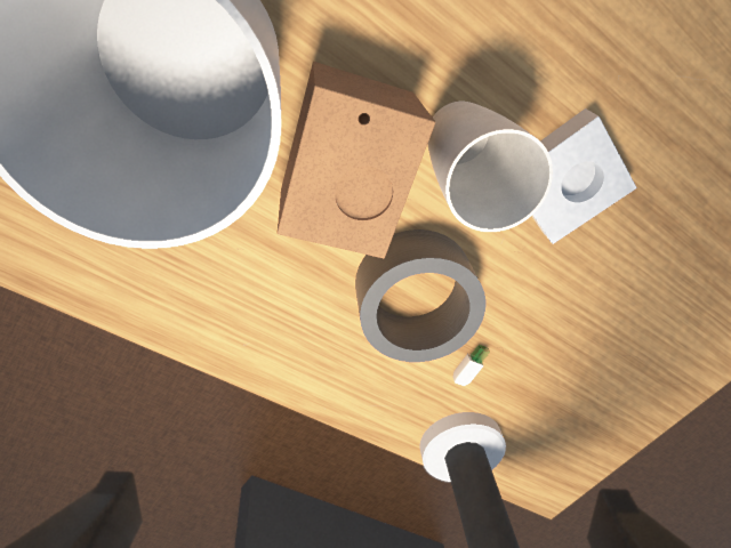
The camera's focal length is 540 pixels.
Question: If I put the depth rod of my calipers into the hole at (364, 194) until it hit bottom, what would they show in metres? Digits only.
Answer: 0.003

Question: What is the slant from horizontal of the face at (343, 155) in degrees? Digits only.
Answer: 0

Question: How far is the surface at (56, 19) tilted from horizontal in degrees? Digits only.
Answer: 87

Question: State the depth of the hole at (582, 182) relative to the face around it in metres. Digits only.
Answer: 0.014

